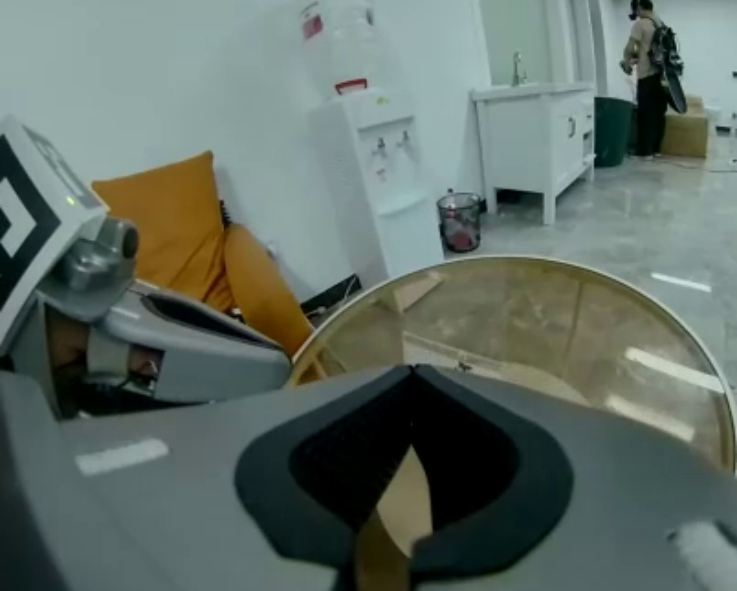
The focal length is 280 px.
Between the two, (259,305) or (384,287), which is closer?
(259,305)

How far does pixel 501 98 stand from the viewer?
110.3 centimetres

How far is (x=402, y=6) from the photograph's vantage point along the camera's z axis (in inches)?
32.05

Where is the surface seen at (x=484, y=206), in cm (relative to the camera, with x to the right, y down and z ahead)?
(75.7, -56.5, 162.7)

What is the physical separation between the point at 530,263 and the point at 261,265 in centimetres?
52.7

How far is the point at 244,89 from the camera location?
731 mm

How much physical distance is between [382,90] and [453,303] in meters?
0.671

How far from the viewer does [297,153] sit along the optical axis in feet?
3.011

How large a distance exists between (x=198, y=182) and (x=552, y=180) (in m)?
1.558

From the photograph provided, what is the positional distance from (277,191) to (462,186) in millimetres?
1046

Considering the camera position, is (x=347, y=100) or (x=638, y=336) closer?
(x=638, y=336)

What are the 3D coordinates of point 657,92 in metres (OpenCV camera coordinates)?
(2.545, -1.664, 1.196)

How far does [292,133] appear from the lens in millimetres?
876

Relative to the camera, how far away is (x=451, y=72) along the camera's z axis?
109.7 centimetres

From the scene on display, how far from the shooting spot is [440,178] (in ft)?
4.365

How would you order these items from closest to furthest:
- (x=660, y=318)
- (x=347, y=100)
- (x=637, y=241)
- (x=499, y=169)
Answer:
(x=660, y=318), (x=347, y=100), (x=637, y=241), (x=499, y=169)

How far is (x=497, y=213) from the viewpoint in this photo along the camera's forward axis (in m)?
1.576

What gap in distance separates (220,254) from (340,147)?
477mm

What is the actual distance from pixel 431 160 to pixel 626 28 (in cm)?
511.2

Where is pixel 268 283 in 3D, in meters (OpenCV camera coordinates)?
(-0.169, -0.017, 0.469)

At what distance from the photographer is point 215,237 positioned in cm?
73.5

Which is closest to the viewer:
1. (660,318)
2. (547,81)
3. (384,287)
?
(660,318)

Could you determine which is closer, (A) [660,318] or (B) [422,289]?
(A) [660,318]
